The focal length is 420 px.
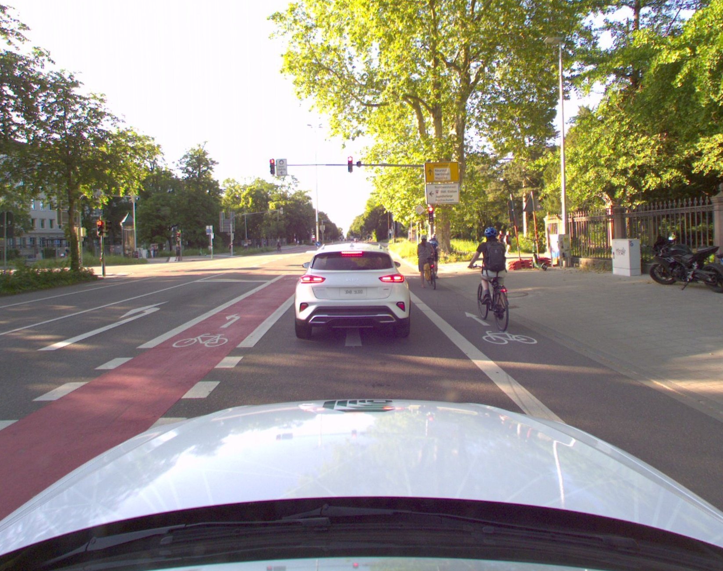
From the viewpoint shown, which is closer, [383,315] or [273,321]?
[383,315]

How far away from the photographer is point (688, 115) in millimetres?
9778

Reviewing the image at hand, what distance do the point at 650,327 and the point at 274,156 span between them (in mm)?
19365

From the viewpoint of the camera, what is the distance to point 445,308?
9.72 metres

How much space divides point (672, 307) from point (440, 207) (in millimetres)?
16619

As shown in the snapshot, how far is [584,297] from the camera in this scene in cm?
965

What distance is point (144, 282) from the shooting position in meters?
17.8

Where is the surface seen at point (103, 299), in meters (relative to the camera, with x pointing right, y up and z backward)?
(-7.28, -0.38, -11.90)

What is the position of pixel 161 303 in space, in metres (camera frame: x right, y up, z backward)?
(-5.09, -0.44, -10.76)

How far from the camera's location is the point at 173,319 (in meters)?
8.63

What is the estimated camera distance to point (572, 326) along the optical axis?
291 inches

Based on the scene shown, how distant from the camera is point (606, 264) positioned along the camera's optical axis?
14.2 meters

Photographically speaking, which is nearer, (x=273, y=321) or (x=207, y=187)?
(x=273, y=321)

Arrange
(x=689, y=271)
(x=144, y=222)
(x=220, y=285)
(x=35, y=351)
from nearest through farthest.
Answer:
(x=35, y=351), (x=689, y=271), (x=220, y=285), (x=144, y=222)

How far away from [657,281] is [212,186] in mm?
62945

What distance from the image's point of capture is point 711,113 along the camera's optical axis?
946 cm

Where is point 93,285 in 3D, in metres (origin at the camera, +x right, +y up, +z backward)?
(-11.70, 0.07, -18.33)

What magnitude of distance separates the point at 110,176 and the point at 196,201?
4645 cm

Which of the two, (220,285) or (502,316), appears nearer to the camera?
(502,316)

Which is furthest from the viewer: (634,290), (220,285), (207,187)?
(207,187)

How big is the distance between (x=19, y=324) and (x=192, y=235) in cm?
5605

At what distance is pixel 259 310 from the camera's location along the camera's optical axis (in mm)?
9428

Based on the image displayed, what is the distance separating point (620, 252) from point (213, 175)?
7611cm
